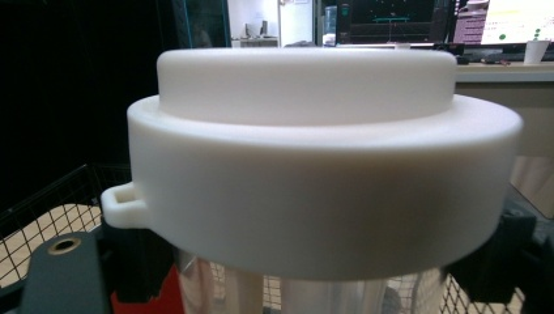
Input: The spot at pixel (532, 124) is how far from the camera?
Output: 1320 millimeters.
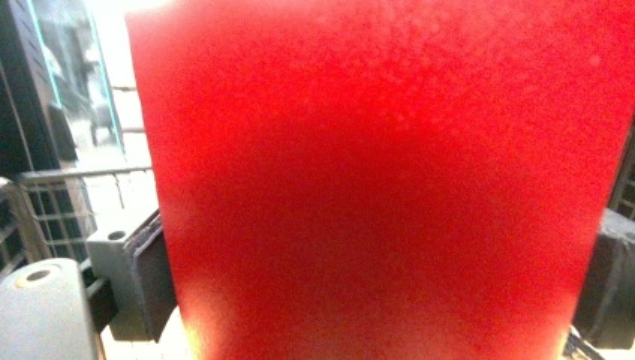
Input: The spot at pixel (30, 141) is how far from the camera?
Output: 945 millimeters.
